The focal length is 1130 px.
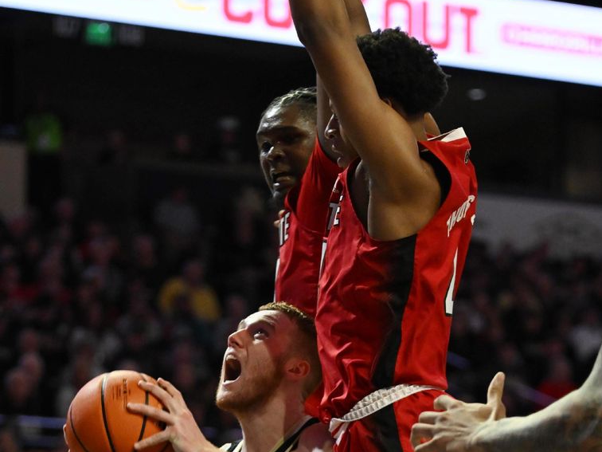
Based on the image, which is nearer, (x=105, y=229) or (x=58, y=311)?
(x=58, y=311)

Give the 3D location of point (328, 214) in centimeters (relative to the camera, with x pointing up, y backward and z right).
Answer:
(4, -352, 9)

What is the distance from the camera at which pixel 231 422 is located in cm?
875

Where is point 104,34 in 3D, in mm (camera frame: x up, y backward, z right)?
(1932, -11445, -1984)

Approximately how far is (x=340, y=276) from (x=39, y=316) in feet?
21.1

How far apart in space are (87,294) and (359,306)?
6.85 m

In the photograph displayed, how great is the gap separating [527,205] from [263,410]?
1119cm

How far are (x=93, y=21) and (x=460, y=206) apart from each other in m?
2.65

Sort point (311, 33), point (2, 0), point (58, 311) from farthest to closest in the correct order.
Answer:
point (58, 311), point (2, 0), point (311, 33)

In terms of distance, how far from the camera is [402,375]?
9.52ft

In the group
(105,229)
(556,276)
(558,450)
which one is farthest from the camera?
(556,276)

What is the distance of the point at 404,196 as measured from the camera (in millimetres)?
2837

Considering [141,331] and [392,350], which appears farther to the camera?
[141,331]

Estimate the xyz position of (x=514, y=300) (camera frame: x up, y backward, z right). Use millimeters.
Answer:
(-802, -12119, 2290)

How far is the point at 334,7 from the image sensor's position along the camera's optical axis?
2.87 meters

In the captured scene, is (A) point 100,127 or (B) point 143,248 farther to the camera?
(A) point 100,127

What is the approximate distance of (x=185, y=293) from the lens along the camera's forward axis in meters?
10.2

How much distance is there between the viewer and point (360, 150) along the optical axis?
110 inches

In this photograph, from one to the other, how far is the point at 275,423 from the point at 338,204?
2.79 feet

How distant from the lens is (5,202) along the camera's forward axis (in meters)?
12.0

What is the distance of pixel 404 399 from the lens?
289 centimetres

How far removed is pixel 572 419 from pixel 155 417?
1.54m

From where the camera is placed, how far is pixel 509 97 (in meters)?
17.5
